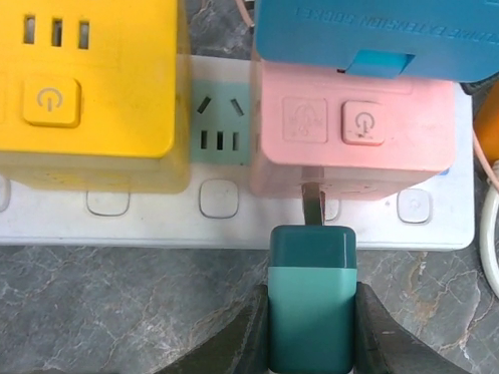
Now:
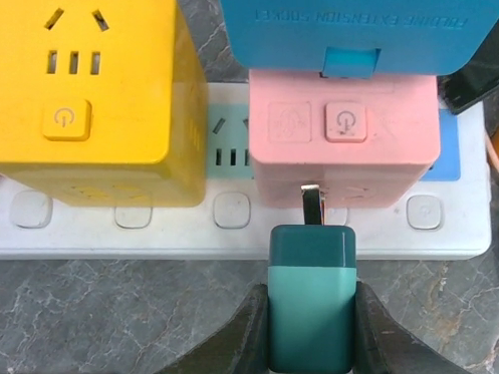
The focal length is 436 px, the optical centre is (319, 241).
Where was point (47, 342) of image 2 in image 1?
[5, 337]
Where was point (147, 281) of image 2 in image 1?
[119, 268]
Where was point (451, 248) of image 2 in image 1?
[437, 241]
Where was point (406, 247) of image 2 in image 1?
[395, 235]
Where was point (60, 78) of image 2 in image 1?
[41, 50]
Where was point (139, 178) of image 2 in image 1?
[131, 167]
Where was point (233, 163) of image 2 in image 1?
[220, 148]
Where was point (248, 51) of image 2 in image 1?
[277, 37]
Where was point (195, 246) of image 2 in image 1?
[178, 233]
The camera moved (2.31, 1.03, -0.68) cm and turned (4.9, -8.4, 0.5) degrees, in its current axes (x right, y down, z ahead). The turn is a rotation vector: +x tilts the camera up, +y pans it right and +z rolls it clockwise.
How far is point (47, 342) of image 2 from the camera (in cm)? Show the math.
In image 1: (5, 337)
Lens distortion: small
With the camera's turn undone = (5, 337) rotated by (-4.9, 8.4, -0.5) degrees = (89, 369)
Disparity in x = 89 - 47 = 42 px
Pixels from centre = 89 - 319 = -230 px
Depth = (focal length * move right - pixels from centre * move ahead) / disparity = (436 * 2.31 - (-230) * (-0.68)) / 42 = (1007.16 - 156.4) / 42 = 850.76 / 42 = 20.3 cm
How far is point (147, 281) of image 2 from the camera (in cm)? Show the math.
In image 1: (119, 268)
Lens distortion: small
With the camera's turn undone = (119, 268) rotated by (-4.9, 8.4, -0.5) degrees = (191, 305)
Disparity in x = 191 - 147 = 44 px
Pixels from centre = 191 - 319 = -128 px
Depth = (focal length * move right - pixels from centre * move ahead) / disparity = (436 * 2.31 - (-128) * (-0.68)) / 44 = (1007.16 - 87.04) / 44 = 920.12 / 44 = 20.9 cm
